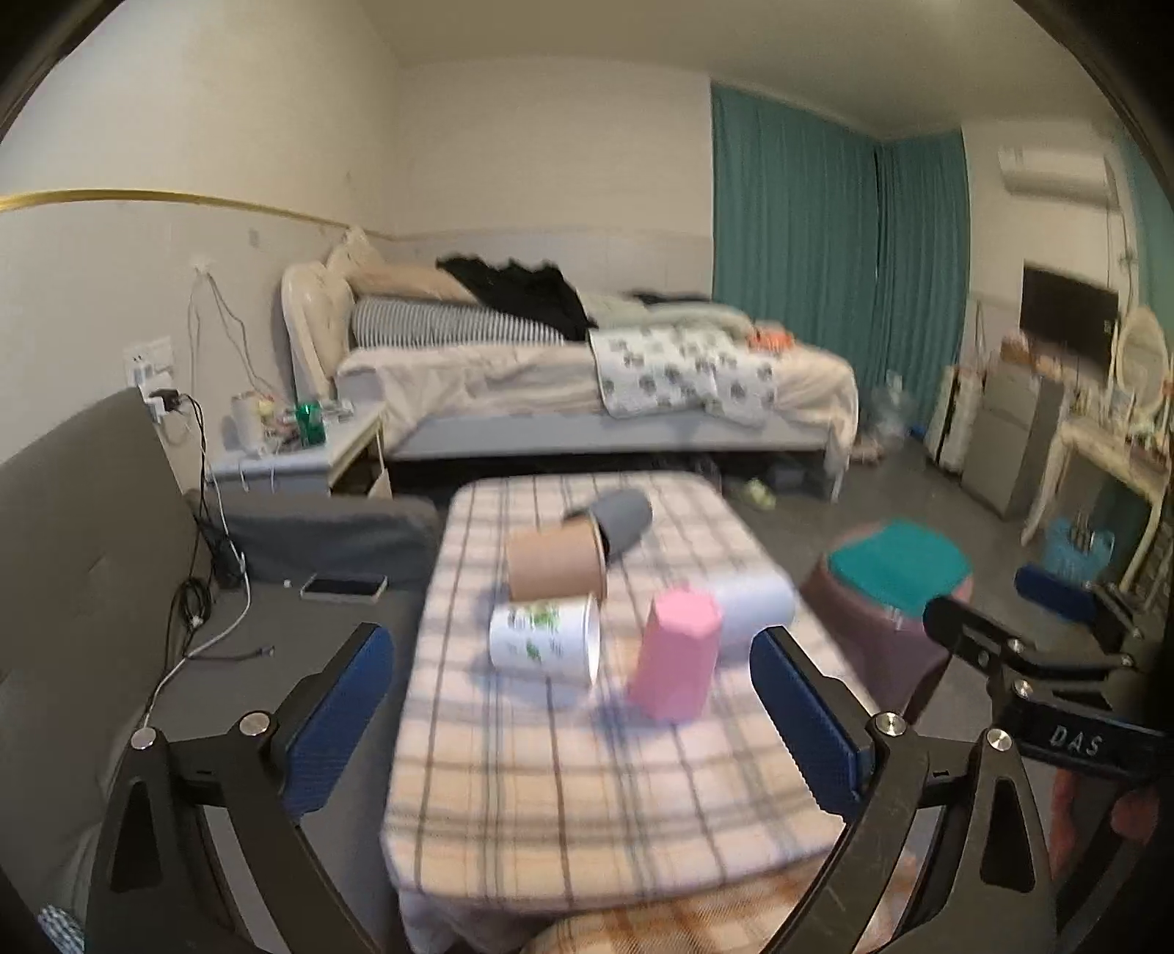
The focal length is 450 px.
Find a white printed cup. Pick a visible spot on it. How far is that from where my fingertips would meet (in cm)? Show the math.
Where the fingertips would meet: at (570, 620), depth ≈ 13.1 cm
White printed cup: at (545, 639), depth ≈ 33.1 cm
Ahead = object depth - fingertip depth = 33.1 - 13.1 = 20.0 cm
Right of the fingertips ≈ -1.9 cm
Down from the fingertips ≈ 6.9 cm
Total distance = √(ahead² + right² + down²) = √(20.0² + (-1.9)² + 6.9²) = 21.2 cm
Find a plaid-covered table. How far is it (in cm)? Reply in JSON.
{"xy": [602, 763], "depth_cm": 28.4}
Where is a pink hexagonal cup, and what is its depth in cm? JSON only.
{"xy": [674, 654], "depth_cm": 29.0}
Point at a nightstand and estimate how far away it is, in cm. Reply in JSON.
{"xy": [294, 455], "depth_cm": 91.4}
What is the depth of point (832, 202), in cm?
244.7
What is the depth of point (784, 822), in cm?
22.4
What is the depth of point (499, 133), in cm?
212.7
